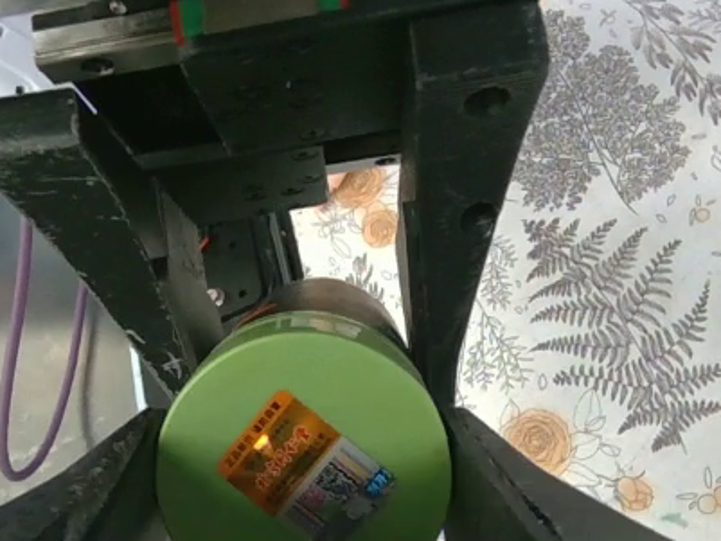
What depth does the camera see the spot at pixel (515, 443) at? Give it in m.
It's roughly 0.446 metres from the lens.

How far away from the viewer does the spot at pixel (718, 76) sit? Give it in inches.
The camera is 18.8 inches from the spot at pixel (718, 76).

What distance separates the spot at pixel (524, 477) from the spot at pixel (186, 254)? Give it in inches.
Somewhere around 4.5 inches.

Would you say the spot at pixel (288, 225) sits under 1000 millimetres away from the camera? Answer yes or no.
yes

